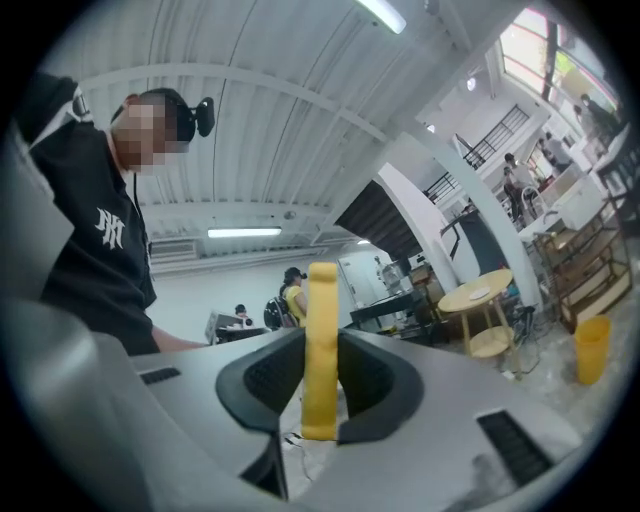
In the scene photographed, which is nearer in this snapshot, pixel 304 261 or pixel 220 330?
pixel 220 330

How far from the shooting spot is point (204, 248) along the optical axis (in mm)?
2679

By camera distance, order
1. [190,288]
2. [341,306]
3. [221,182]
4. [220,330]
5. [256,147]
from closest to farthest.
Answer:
1. [220,330]
2. [256,147]
3. [221,182]
4. [190,288]
5. [341,306]

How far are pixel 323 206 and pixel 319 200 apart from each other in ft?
0.76

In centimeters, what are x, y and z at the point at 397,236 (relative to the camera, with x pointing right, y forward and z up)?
(189.1, 343.7, 37.1)

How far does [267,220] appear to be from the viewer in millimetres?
2721

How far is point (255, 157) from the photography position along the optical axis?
155.8 cm

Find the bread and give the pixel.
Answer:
(322, 300)

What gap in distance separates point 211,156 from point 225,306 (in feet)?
9.11

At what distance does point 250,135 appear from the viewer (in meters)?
1.30

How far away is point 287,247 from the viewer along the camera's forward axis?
13.191ft

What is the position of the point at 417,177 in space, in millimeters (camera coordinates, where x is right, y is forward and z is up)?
(4894, 6356, 3734)

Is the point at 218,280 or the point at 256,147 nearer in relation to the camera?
the point at 256,147

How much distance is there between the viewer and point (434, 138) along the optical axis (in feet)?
4.10

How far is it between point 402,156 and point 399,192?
4649 mm

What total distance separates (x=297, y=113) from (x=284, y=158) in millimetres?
585

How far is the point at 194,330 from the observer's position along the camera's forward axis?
2.23 meters

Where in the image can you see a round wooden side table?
(478,298)

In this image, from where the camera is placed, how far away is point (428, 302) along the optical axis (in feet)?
5.12
